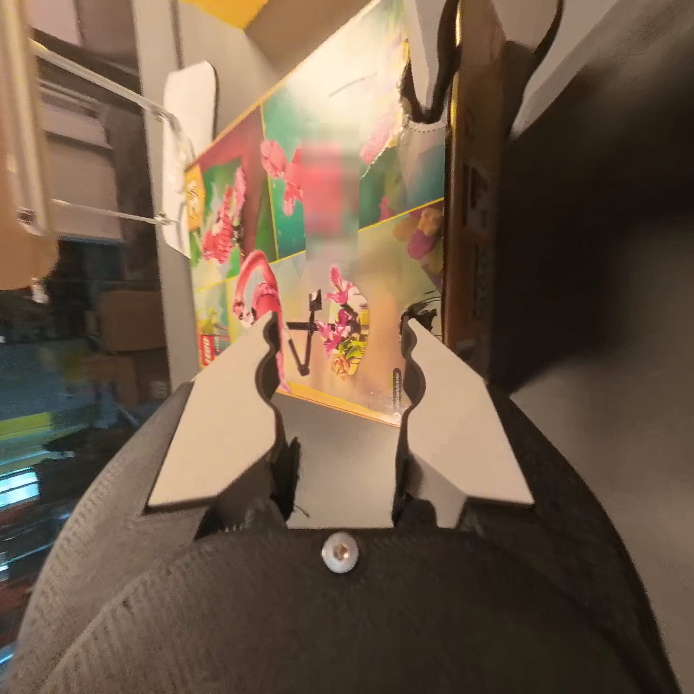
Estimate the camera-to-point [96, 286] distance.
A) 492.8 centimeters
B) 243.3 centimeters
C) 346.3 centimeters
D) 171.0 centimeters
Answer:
C) 346.3 centimeters
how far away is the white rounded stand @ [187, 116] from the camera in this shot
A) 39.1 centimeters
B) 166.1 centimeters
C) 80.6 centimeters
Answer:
A) 39.1 centimeters
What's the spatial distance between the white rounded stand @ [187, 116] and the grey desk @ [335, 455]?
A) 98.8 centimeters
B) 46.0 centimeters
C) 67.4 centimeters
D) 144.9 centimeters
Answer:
B) 46.0 centimeters
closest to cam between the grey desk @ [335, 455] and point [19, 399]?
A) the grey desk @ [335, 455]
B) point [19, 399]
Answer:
A) the grey desk @ [335, 455]
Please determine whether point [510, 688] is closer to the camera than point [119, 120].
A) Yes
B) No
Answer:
A) Yes
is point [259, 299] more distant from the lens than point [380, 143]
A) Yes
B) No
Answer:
A) Yes
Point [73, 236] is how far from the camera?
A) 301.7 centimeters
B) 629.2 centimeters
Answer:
A) 301.7 centimeters
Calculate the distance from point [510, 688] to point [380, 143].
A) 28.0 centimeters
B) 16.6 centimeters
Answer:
B) 16.6 centimeters
